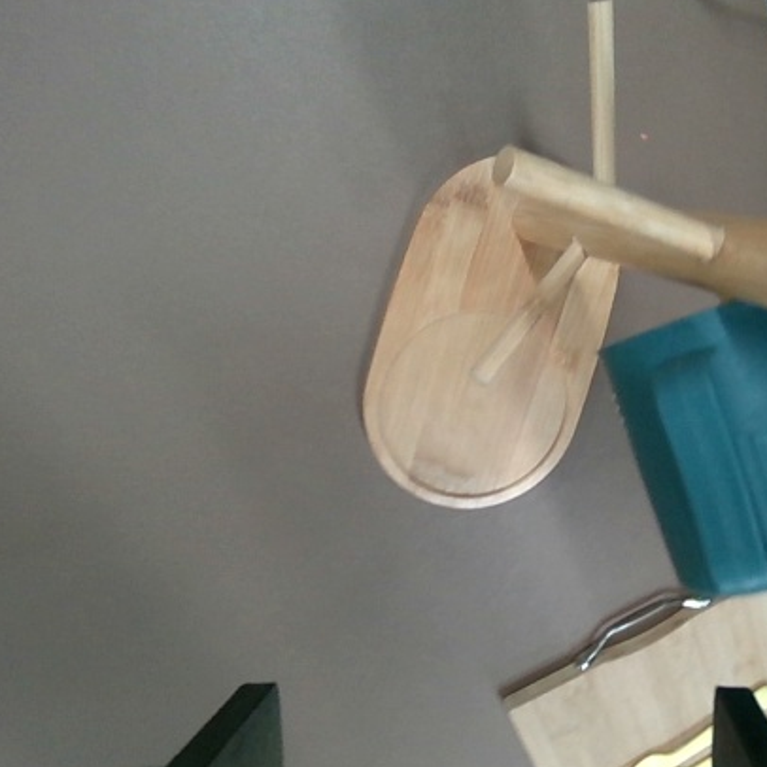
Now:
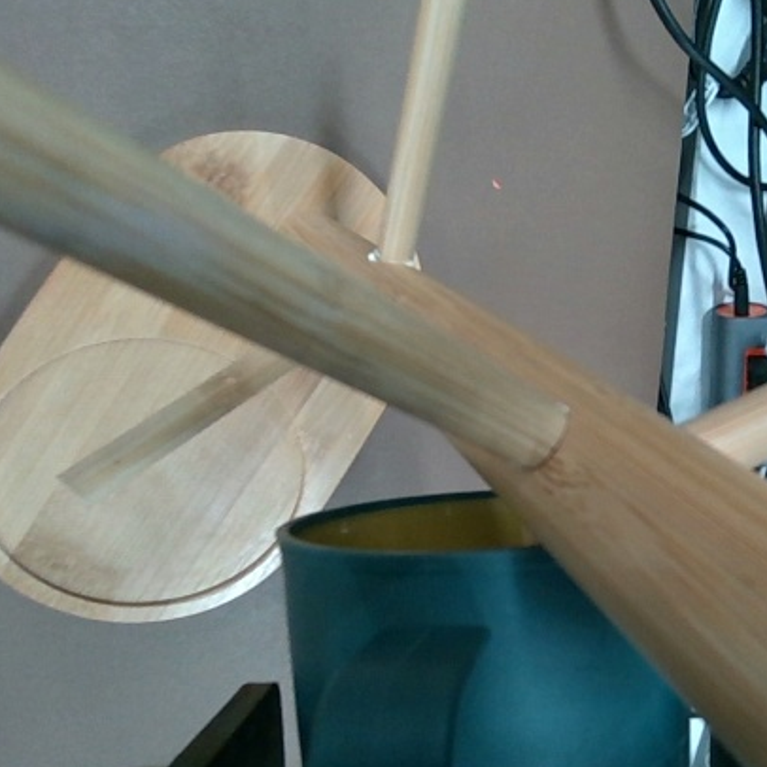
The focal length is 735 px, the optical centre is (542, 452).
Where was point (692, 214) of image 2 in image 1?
out of view
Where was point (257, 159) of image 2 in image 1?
[489, 176]
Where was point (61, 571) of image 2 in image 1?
[437, 479]
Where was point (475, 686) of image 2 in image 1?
[715, 365]
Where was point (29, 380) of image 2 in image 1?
[395, 359]
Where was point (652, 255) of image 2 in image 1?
out of view
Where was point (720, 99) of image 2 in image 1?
out of view
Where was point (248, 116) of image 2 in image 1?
[475, 151]
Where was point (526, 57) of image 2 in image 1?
[641, 37]
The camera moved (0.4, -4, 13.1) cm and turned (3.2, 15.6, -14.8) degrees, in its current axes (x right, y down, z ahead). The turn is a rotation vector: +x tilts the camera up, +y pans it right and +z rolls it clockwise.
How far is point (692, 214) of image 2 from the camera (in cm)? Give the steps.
Match in image 1: out of view, so can't triangulate
Depth ≈ 38.6 cm
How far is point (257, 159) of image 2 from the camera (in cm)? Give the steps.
Match in image 1: (489, 176)
Lens distortion: small
Without the rotation = (489, 176) rotated by (-3.2, -15.6, 14.8) degrees = (355, 180)
Disparity in x = 355 - 257 = 98 px
Pixels from centre = 355 - 542 = -187 px
Depth = (focal length · move right - pixels from centre · move ahead) / disparity = (735 · 0.4 - (-187) · 13.1) / 98 = (294 - (-2449.7)) / 98 = 2743.7 / 98 = 28.0 cm
